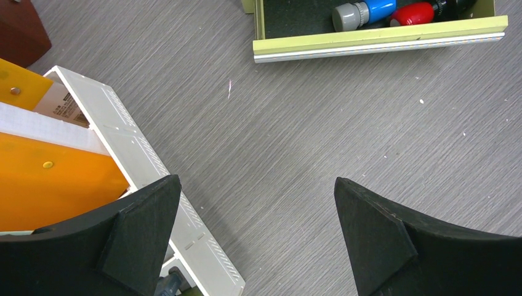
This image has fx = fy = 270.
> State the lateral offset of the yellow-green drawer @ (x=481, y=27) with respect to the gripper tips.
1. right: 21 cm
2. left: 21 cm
1.
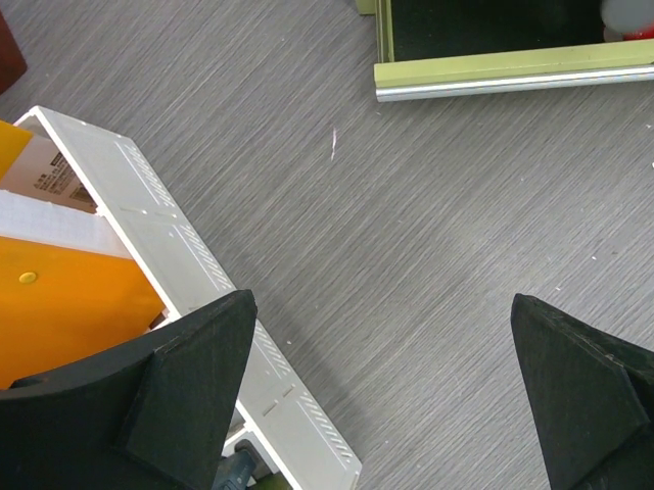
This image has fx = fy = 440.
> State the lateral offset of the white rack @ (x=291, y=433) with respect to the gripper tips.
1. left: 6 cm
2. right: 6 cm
1.
